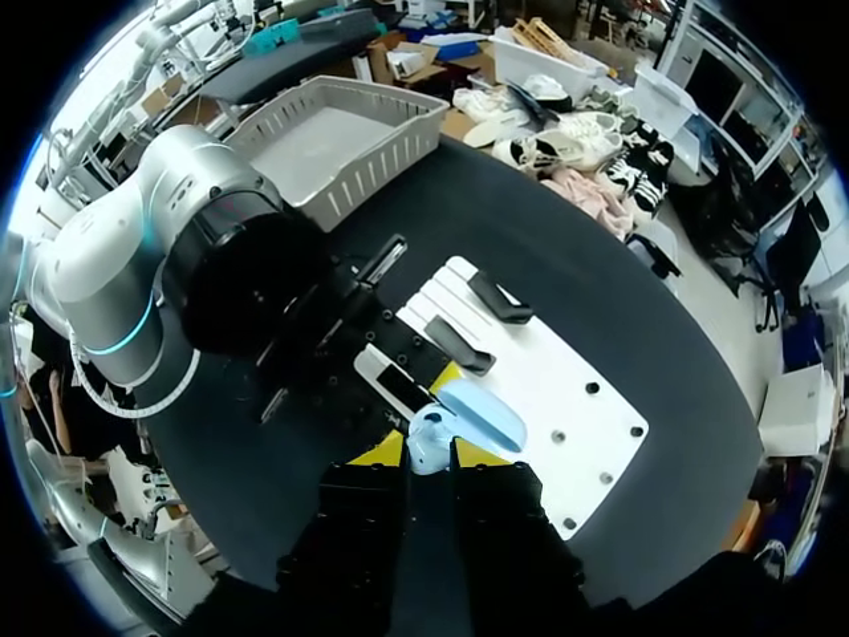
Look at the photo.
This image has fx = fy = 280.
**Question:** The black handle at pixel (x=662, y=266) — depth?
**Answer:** 33 inches

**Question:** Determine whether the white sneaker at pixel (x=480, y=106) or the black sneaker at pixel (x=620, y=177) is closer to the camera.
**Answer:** The black sneaker

